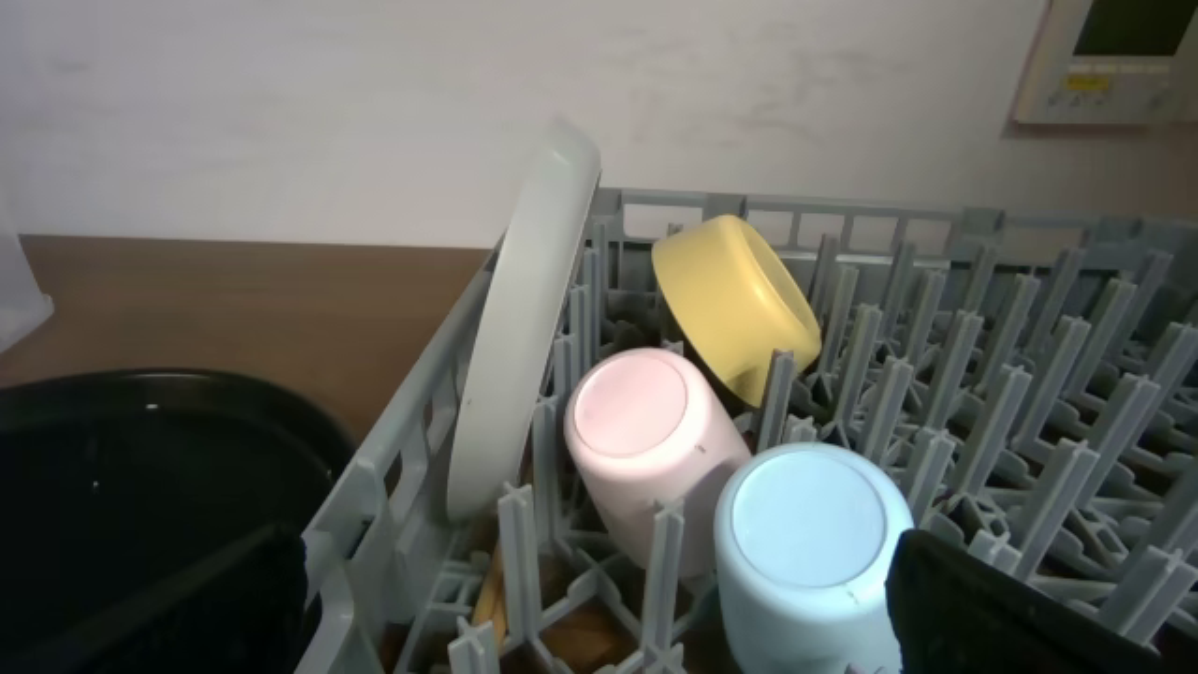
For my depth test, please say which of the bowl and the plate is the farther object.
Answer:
The bowl
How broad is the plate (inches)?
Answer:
1 in
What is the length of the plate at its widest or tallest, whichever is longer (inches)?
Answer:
6 in
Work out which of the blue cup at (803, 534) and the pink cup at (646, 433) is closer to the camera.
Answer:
The blue cup
